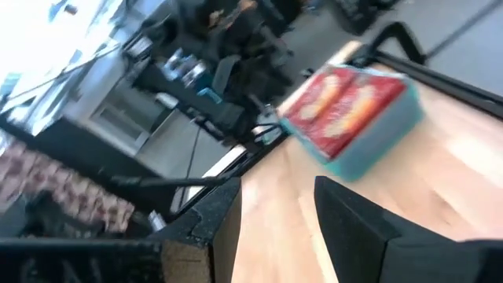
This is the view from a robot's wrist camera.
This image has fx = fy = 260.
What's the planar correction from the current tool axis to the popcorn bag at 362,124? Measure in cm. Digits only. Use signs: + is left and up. [-15.8, -5.4]
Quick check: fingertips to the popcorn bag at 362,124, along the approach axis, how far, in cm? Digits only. 27.6
